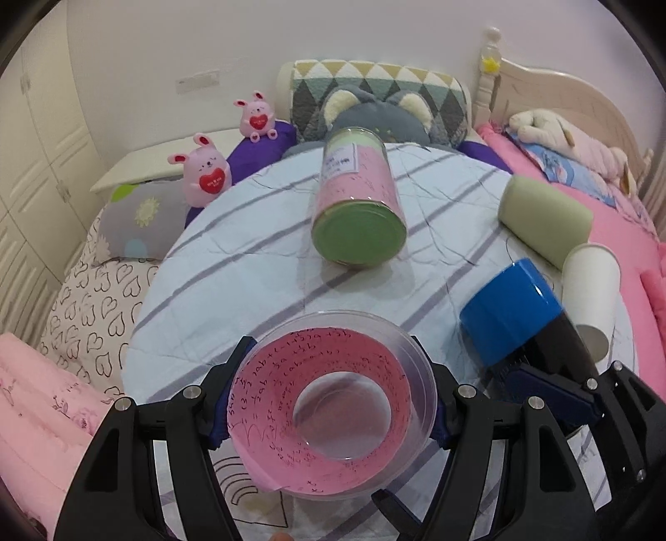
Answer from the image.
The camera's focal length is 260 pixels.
sensor-to-surface at (311, 187) distance ... 269 millimeters
larger camera distance the surface at (216, 435) or the surface at (378, 89) ... the surface at (378, 89)
the surface at (219, 449) range from camera ... 113 millimeters
distance camera to the surface at (376, 132) ... 715 millimeters
depth of the surface at (524, 380) ... 96 millimeters
the surface at (217, 272) observed depth ... 196 millimeters
point-to-point distance the surface at (311, 187)–the surface at (376, 132) ... 595 millimeters
